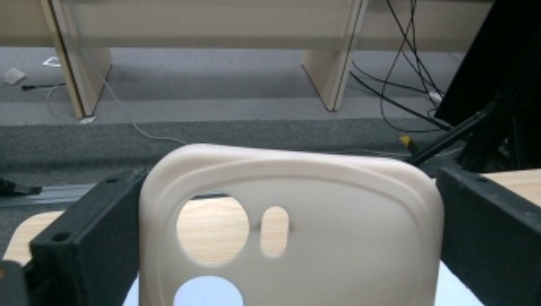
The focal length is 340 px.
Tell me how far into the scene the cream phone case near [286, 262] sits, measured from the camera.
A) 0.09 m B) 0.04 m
A) 0.09 m
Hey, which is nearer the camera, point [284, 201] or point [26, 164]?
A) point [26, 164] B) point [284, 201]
B) point [284, 201]
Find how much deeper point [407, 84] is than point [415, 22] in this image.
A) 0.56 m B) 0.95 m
A) 0.56 m
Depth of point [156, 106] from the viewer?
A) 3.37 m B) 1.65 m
B) 1.65 m
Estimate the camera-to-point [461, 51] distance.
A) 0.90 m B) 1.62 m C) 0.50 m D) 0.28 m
B) 1.62 m
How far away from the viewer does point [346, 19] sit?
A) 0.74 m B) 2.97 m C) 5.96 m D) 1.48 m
D) 1.48 m
